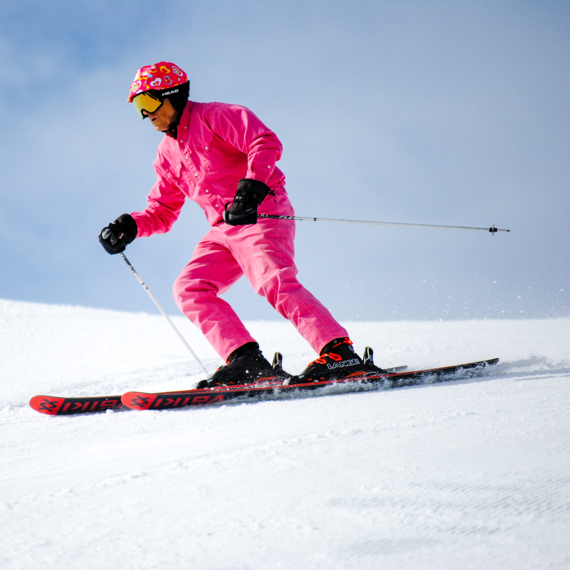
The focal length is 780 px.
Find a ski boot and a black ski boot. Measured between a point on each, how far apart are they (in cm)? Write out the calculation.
Ski boot: at (335, 363), depth: about 340.3 cm
Black ski boot: at (245, 369), depth: about 358.8 cm
Difference in the image plane: about 40.1 cm
Depth difference = 358.8 - 340.3 = 18.5 cm
Straight-line distance = sqrt(difference in the image plane^2 + depth difference^2) = sqrt(40.1^2 + 18.5^2) = 44.2 cm
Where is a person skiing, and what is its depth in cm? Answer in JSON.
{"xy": [236, 235], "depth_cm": 371.5}
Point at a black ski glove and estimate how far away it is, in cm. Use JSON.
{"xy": [245, 202], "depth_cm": 342.7}
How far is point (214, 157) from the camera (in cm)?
376.4
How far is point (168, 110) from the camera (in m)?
3.753
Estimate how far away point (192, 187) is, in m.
3.883
